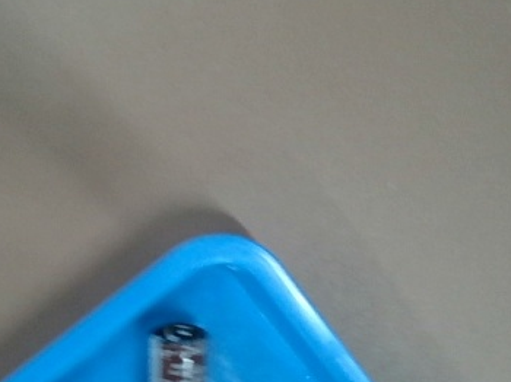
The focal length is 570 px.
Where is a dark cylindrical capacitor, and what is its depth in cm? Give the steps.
Pixel: (177, 346)
Edges: (151, 374), (205, 374)
Apparent size = 205 - 151 = 54 px
Physical size ≈ 2.7 cm
Distance from the camera = focal length × physical size / apparent size = 570 × 2.7 / 54 = 28.5 cm
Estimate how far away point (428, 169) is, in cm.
29.7
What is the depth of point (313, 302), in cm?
31.0
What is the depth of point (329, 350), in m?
0.28
